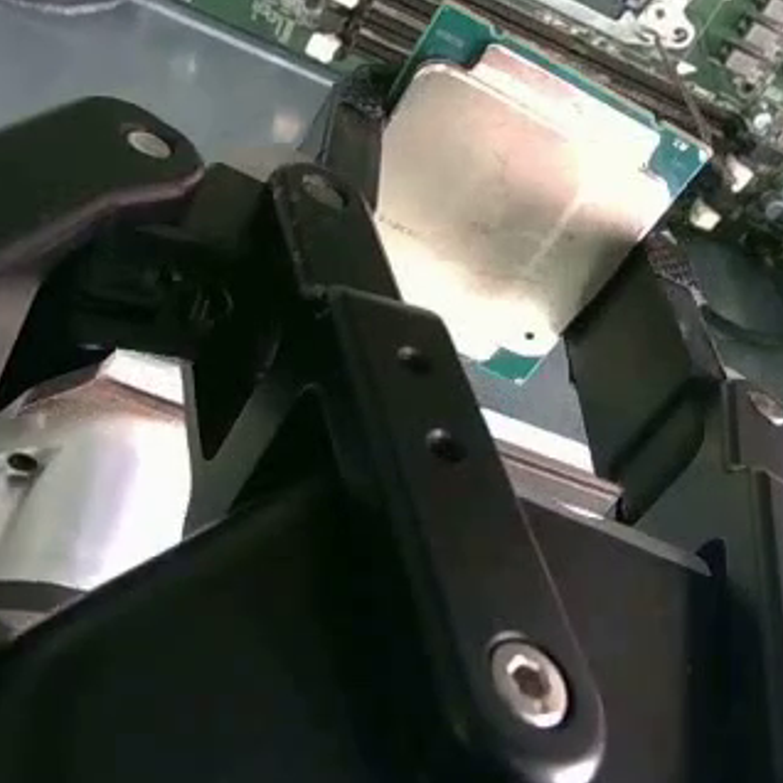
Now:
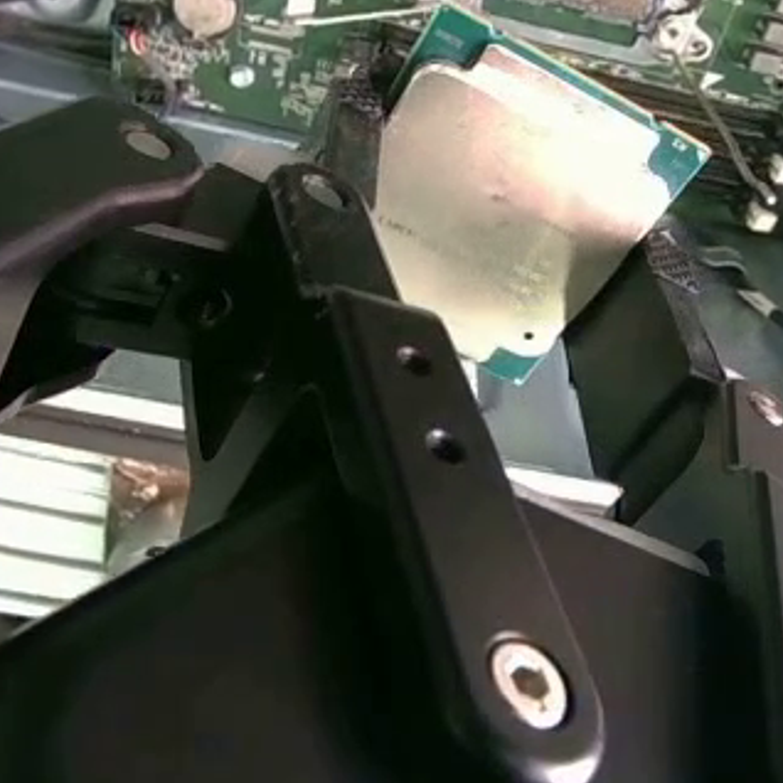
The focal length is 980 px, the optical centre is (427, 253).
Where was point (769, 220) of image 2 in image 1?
[712, 219]
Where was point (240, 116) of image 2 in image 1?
[206, 12]
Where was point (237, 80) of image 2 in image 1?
out of view
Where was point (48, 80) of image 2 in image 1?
out of view
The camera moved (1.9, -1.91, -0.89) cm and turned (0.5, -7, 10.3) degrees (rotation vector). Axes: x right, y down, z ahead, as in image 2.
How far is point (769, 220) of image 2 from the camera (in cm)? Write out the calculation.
In image 1: (712, 219)
Lens distortion: small
Without the rotation = (712, 219) rotated by (-0.5, 7, -10.3) degrees = (836, 163)
Parallax in x = 836 − 769 = 67 px
Pixels from centre = 836 − 427 = 409 px
Depth = (focal length × move right − pixels from centre × move ahead) / parallax = (980 × 1.9 − 409 × (-0.89)) / 67 = (1862 − (-364.01)) / 67 = 2226.01 / 67 = 33.2 cm
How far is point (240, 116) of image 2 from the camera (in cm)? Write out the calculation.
In image 1: (206, 12)
Lens distortion: small
Without the rotation = (206, 12) rotated by (-0.5, 7, -10.3) degrees = (291, 58)
Parallax in y = 58 − 116 = -58 px
Pixels from centre = 58 − 253 = -195 px
Depth = (focal length × move down − pixels from centre × move ahead) / parallax = (980 × (-1.91) − (-195) × (-0.89)) / (-58) = (-1871.8 − 173.55) / (-58) = -2045.35 / (-58) = 35.3 cm
